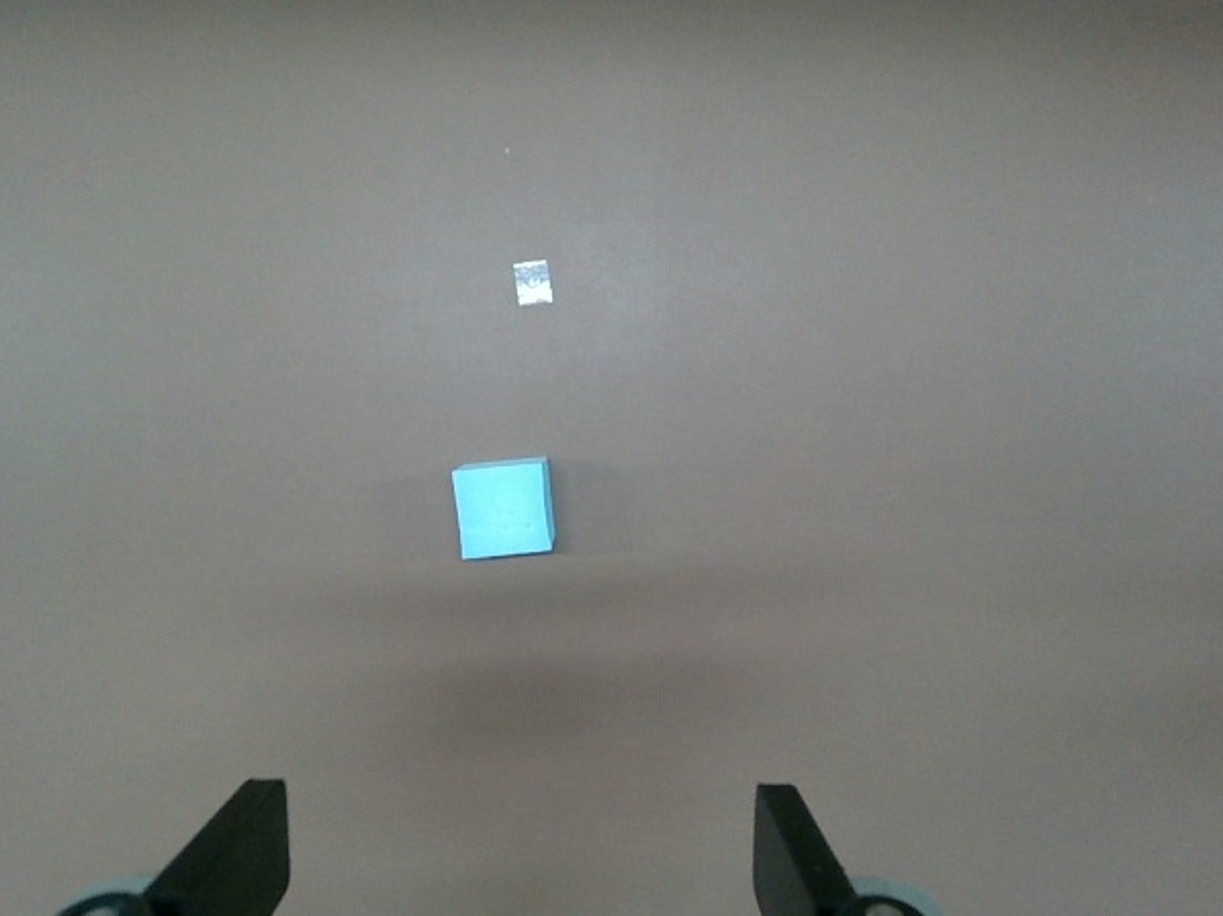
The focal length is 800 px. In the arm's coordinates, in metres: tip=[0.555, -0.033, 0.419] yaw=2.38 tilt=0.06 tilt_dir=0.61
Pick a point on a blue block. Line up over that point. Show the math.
Blue block: pixel (502, 495)
Spot straight below the gripper: (567, 502)
Offset right in the picture: about -0.044 m
Offset up in the picture: about 0.012 m
Picture right, in the arm's axes = (cos(yaw), sin(yaw)) = (cos(2.38), sin(2.38)) = (-0.724, 0.690)
Picture up, in the arm's axes = (-sin(yaw), cos(yaw)) = (-0.690, -0.724)
Move = offset right * picture right + offset up * picture up = -0.044 * (-0.724, 0.690) + 0.012 * (-0.690, -0.724) = (0.024, -0.039) m
New position = tip + move = (0.555, -0.033) + (0.024, -0.039) = (0.579, -0.072) m
Length of the move = sqrt(0.024^2 + (-0.039)^2) = 0.046 m
Already lined up (within 0.02 m)? 0.046 >= 0.02, so no
